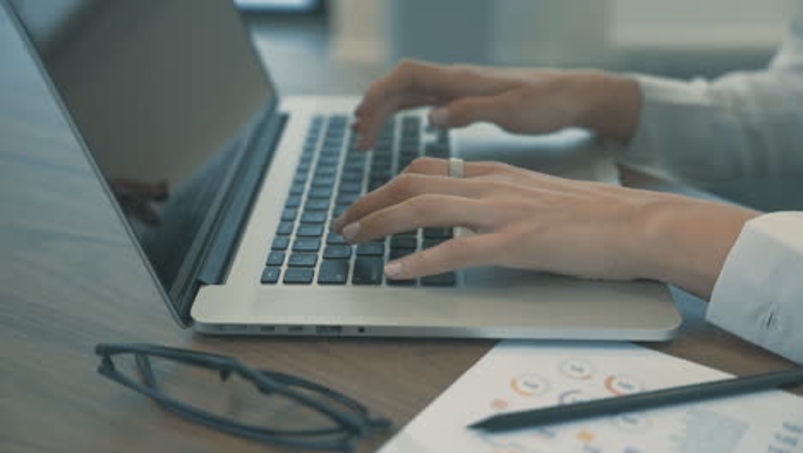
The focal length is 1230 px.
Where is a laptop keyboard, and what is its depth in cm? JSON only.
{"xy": [337, 193], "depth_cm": 76.9}
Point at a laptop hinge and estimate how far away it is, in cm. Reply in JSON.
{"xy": [241, 203], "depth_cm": 74.8}
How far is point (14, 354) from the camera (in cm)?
63.5
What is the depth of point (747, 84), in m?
0.918
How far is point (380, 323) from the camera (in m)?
0.629
